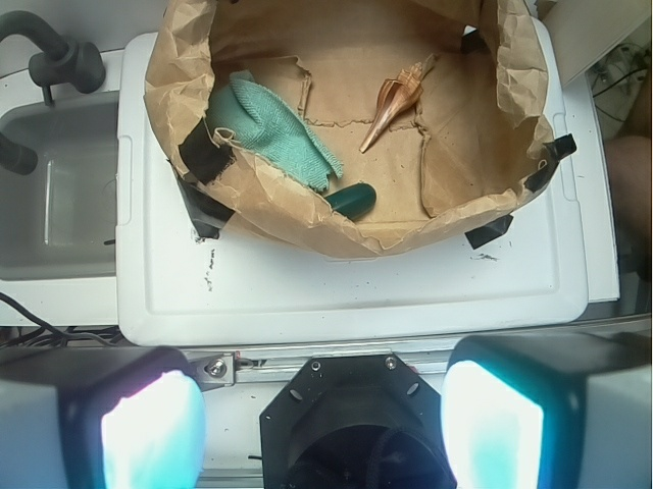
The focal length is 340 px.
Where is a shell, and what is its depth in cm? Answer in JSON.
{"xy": [397, 101], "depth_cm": 28.0}
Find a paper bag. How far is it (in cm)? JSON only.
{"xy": [337, 229], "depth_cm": 16.6}
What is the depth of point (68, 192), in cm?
32.2
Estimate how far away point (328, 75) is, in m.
0.299
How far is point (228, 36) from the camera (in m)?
0.277
